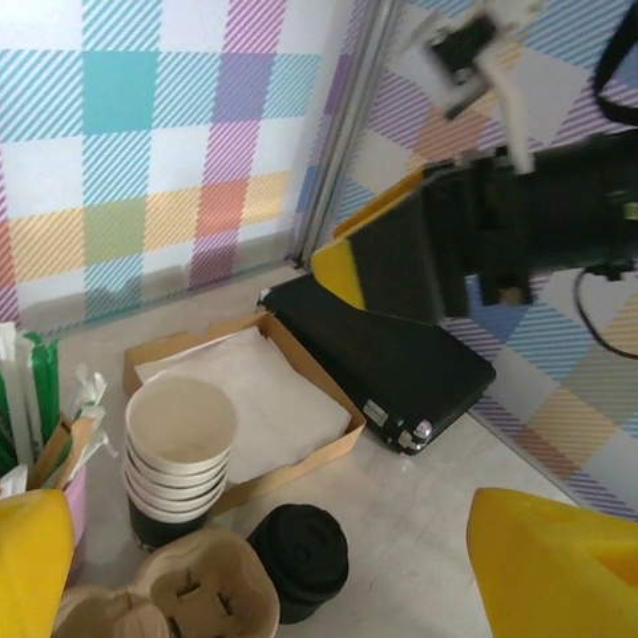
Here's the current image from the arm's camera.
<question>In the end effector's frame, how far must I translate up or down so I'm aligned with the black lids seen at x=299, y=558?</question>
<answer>12.0 inches down</answer>
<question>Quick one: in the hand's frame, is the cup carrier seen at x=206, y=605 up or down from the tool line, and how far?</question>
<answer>13.3 inches down</answer>
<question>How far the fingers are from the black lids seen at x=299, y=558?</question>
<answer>Approximately 15.4 inches</answer>
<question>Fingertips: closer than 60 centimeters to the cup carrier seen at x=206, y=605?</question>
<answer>Yes</answer>
